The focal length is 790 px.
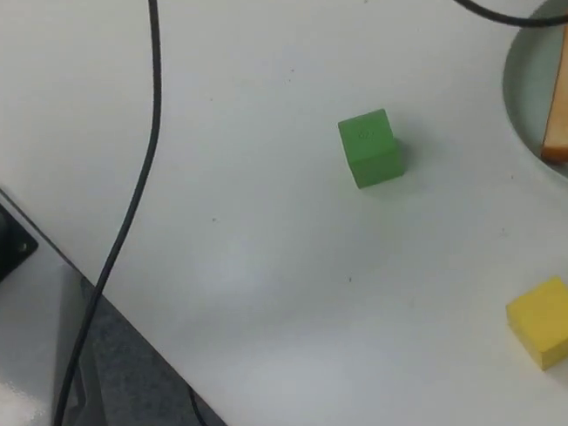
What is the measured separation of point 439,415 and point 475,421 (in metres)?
0.022

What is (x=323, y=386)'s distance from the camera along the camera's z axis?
1.644ft

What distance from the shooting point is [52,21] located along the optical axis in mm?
752

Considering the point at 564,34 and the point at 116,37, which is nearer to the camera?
the point at 564,34

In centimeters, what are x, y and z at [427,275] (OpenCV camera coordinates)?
(9.5, 4.1, 51.6)

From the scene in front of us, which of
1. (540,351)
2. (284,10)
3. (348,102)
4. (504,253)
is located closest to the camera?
(540,351)

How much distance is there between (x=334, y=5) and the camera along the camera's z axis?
65.8 centimetres

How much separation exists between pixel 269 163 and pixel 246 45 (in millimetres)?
121

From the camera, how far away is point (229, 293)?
556 millimetres

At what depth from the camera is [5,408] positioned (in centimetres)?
56.5

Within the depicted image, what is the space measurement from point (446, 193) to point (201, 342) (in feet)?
0.649

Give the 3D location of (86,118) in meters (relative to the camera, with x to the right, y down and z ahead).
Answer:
(-0.165, -0.079, 0.680)

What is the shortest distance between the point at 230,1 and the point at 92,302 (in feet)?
0.942

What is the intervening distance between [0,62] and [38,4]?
0.224 feet

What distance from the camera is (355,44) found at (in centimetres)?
63.1

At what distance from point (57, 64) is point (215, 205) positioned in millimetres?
231

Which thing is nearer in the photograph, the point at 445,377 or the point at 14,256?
the point at 445,377

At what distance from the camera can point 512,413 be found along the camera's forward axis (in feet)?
1.499

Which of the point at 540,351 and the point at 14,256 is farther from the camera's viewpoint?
the point at 14,256

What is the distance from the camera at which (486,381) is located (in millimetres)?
471

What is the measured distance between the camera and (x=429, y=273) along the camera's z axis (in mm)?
517

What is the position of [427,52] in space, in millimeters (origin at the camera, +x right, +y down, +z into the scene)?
(109, -122, 605)

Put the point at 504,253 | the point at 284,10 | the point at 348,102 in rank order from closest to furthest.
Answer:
1. the point at 504,253
2. the point at 348,102
3. the point at 284,10
